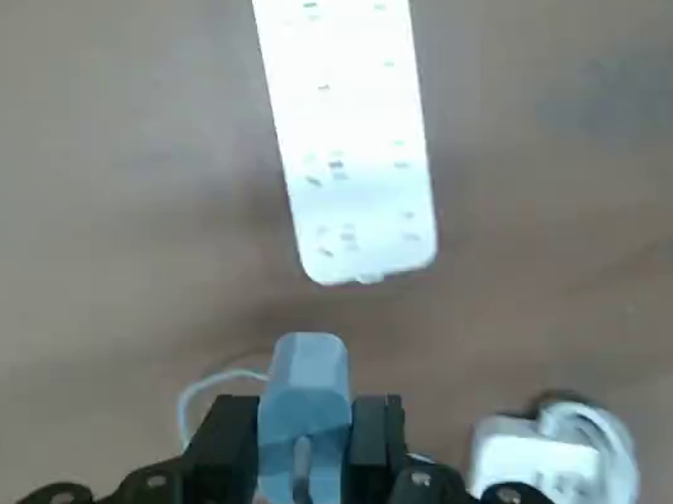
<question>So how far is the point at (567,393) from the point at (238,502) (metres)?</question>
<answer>0.313 m</answer>
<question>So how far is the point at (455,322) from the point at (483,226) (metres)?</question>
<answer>0.067 m</answer>
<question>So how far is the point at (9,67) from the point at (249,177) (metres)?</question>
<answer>0.142 m</answer>
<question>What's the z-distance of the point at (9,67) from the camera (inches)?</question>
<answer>10.7 in</answer>
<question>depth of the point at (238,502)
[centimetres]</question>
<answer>10.7 cm</answer>
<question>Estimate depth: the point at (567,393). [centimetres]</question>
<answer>35.1 cm</answer>
